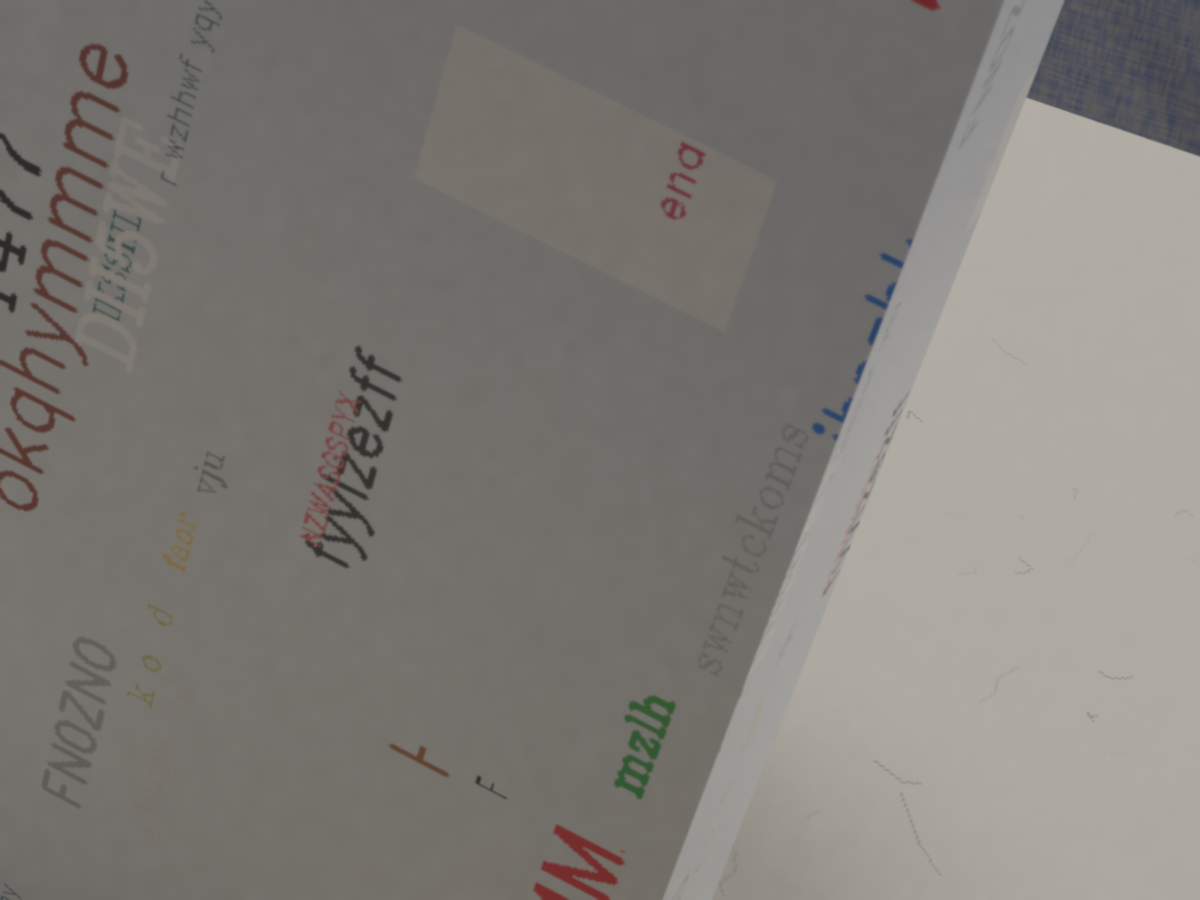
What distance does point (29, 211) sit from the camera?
0.66 m

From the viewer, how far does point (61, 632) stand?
705mm

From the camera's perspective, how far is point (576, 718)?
26.20 inches

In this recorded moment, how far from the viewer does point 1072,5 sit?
94.74 inches

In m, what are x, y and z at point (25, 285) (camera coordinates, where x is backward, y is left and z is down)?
(-0.664, 0.089, -0.025)

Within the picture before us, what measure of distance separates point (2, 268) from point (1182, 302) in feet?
1.22

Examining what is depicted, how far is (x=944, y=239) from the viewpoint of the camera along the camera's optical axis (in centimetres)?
61.9

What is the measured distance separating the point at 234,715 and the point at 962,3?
7.90 inches

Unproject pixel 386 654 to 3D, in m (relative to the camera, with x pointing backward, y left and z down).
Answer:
(-0.675, 0.034, 0.032)

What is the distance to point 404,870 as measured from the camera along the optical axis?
702mm

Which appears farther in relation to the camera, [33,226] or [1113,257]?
[1113,257]

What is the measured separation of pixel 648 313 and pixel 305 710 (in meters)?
0.11

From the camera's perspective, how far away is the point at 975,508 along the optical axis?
894mm

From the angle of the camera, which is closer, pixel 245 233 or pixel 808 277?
pixel 808 277

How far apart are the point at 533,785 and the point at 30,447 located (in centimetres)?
9.7

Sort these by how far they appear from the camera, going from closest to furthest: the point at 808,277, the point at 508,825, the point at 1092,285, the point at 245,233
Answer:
1. the point at 808,277
2. the point at 245,233
3. the point at 508,825
4. the point at 1092,285

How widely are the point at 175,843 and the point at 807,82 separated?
20.9 cm

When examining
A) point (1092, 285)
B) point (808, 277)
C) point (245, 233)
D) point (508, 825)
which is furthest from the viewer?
point (1092, 285)

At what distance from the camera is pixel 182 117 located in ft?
2.07

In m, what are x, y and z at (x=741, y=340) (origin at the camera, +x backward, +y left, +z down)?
(-0.610, -0.020, -0.016)

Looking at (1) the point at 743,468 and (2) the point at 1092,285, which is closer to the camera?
(1) the point at 743,468

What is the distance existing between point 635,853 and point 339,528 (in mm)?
70

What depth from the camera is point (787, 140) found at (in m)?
0.59
